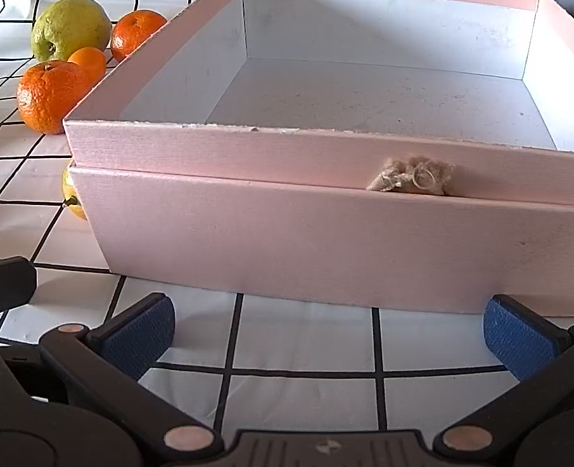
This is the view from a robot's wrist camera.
point (53, 33) camera distance:
11.1 in
estimated 3D distance, point (543, 8) to point (53, 33):
12.7 in
point (491, 36) range from camera:
10.1 in
point (170, 16) distance from point (130, 299):
11.5 in
point (562, 36) → point (491, 36) length:
2.4 in
lens-to-point (466, 95) distance:
10.2 in
